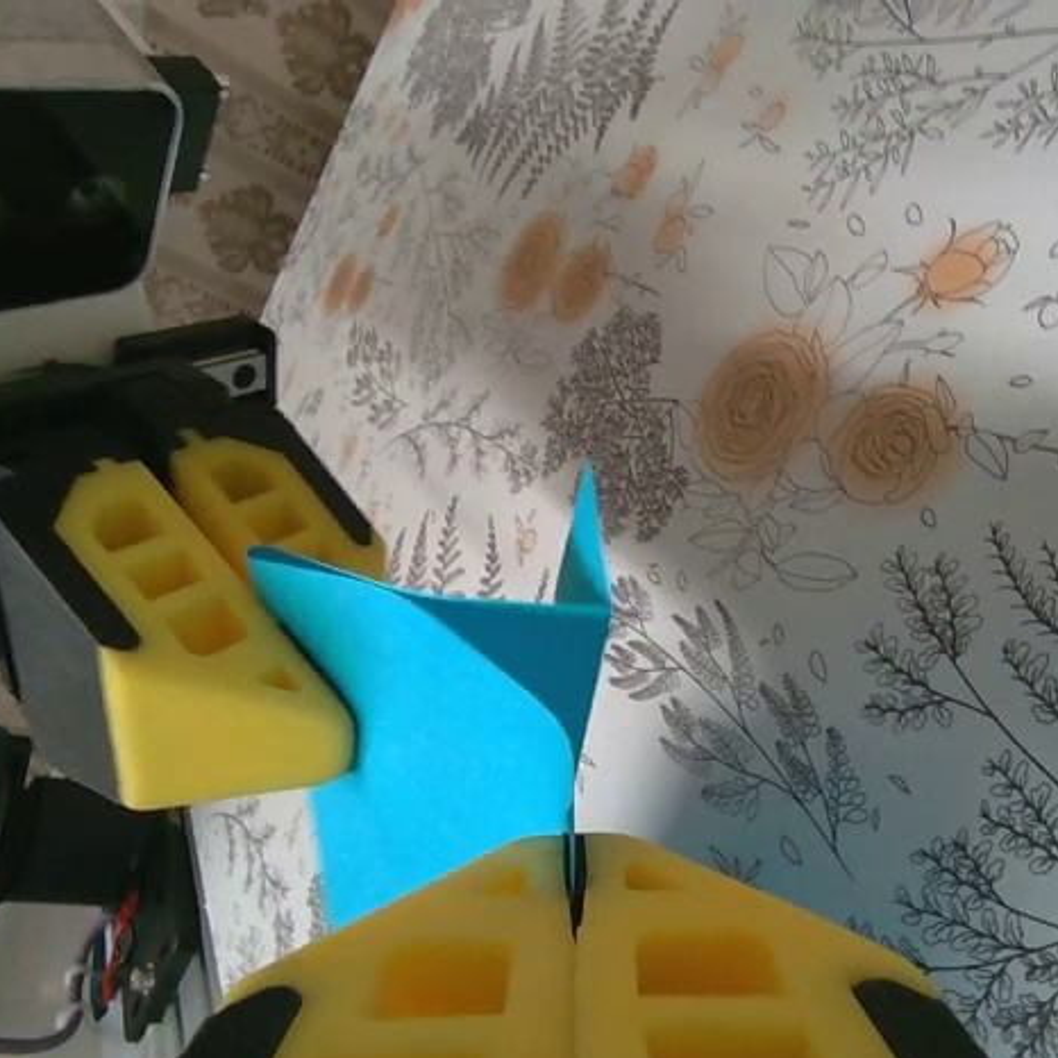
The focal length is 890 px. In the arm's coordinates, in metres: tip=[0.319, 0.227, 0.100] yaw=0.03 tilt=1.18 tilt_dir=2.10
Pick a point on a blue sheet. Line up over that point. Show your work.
Blue sheet: pixel (455, 704)
Where the gripper would land: (981, 928)
Gap right in the image ≈ -0.020 m
Gap up in the image ≈ 0.025 m
Image right, in the arm's axes = (cos(yaw), sin(yaw)) = (cos(0.03), sin(0.03)) = (1.000, 0.030)
Image up, in the arm's axes = (-sin(yaw), cos(yaw)) = (-0.030, 1.000)
Move = gap right · image right + gap up · image up = -0.020 · (1.000, 0.030) + 0.025 · (-0.030, 1.000) = (-0.021, 0.024) m
Target = tip + move = (0.319, 0.227) + (-0.021, 0.024) = (0.298, 0.251) m
Distance to move = √((-0.021)² + 0.024²) = 0.032 m
Lined up already (within 0.02 m)? 0.032 ≥ 0.02, so no
